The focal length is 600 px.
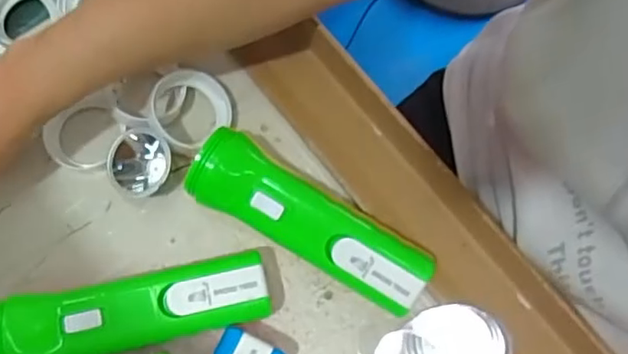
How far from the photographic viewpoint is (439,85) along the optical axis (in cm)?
54.6

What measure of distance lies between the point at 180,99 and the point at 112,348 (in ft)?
0.540

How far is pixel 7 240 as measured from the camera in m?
0.388

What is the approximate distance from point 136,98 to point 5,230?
121 millimetres

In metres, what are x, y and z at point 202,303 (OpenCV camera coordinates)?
(-0.065, 0.073, 0.349)

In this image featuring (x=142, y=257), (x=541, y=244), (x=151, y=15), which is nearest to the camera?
(x=151, y=15)

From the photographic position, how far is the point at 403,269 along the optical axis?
35.5cm

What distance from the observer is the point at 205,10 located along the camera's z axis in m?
0.317

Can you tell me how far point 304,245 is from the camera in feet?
1.183

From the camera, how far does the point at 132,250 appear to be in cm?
39.1

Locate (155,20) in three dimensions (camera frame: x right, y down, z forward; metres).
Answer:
(-0.083, -0.082, 0.315)

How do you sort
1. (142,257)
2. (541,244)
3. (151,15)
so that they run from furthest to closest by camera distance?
(142,257) > (541,244) > (151,15)

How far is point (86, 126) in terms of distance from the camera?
410 mm

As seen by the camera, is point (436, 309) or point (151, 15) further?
point (436, 309)

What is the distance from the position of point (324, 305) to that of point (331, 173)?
0.285 feet

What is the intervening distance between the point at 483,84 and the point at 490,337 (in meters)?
0.197

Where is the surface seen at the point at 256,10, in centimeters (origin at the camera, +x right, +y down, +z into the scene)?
(-3.1, -9.0, 32.5)

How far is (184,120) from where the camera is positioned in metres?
0.414

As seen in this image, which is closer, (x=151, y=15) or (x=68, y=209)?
(x=151, y=15)

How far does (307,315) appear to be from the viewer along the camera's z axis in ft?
1.257

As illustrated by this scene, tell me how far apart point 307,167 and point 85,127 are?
0.154 meters

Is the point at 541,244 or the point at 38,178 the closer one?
the point at 541,244

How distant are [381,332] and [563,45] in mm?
200
